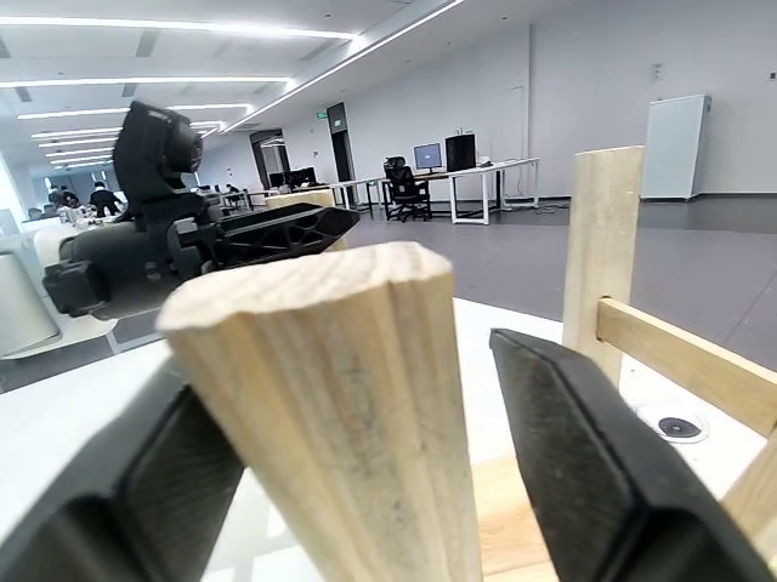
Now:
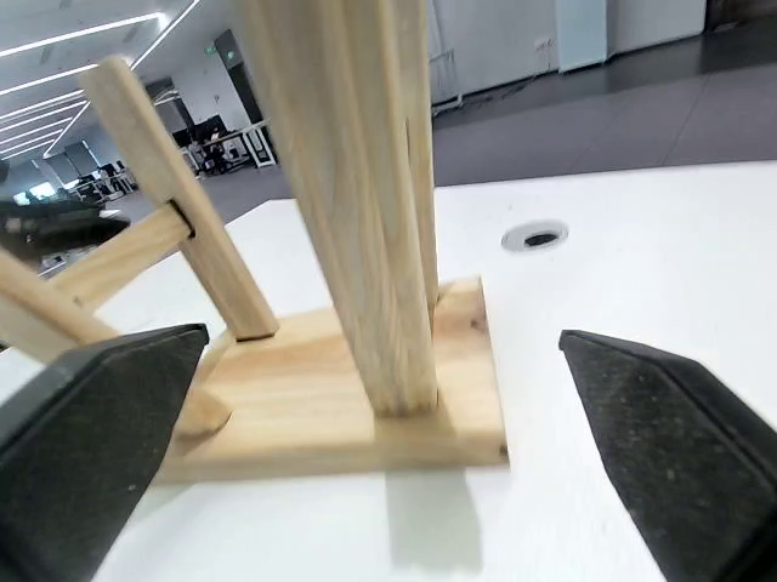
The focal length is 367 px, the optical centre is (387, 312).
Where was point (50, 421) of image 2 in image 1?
on the gripper
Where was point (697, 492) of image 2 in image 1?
on the gripper
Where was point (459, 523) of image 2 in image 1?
out of view
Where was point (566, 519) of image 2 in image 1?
out of view
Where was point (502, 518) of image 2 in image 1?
out of view
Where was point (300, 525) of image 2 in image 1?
out of view
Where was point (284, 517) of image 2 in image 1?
out of view
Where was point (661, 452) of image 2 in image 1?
on the gripper
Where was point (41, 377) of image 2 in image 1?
on the gripper
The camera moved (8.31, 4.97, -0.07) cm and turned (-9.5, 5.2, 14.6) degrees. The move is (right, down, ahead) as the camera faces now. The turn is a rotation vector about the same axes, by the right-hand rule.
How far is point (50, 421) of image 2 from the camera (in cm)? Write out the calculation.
In image 1: it moves with the camera, so can't triangulate
Depth ≈ 5.5 cm
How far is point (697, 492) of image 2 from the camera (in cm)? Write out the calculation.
In image 1: it moves with the camera, so can't triangulate
Depth ≈ 5.7 cm
